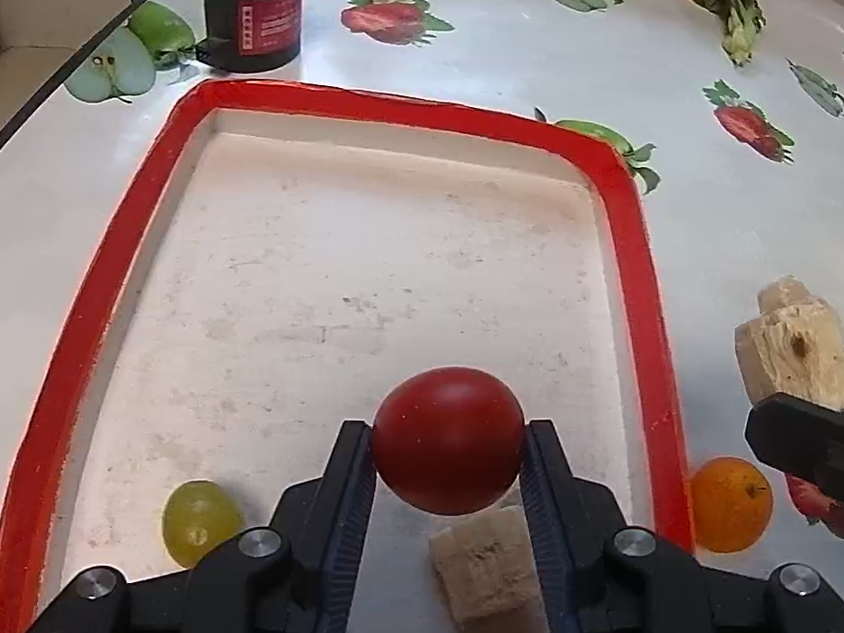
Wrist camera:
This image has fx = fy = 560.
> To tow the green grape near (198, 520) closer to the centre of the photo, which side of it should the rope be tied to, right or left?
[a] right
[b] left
a
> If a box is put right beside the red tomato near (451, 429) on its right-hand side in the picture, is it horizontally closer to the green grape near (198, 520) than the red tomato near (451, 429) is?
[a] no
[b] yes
a
